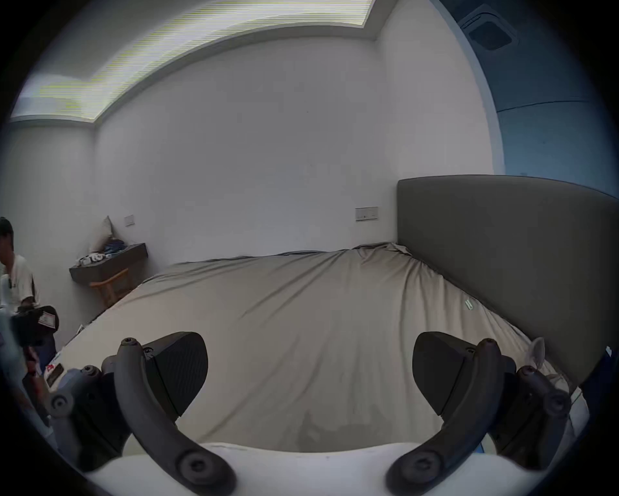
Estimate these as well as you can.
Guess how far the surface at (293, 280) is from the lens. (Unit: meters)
The distance between the lens and the surface at (293, 280) is 0.958 m.
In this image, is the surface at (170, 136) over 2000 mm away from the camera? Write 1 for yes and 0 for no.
0
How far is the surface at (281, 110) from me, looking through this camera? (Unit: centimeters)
The camera sees the surface at (281, 110) at a depth of 107.8 cm.
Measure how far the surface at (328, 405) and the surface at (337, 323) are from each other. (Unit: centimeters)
The real-world distance between the surface at (328, 405) and the surface at (337, 323) is approximately 30.7 cm.
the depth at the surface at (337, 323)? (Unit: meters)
The surface at (337, 323) sits 0.605 m from the camera.
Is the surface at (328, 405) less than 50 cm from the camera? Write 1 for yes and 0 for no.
1
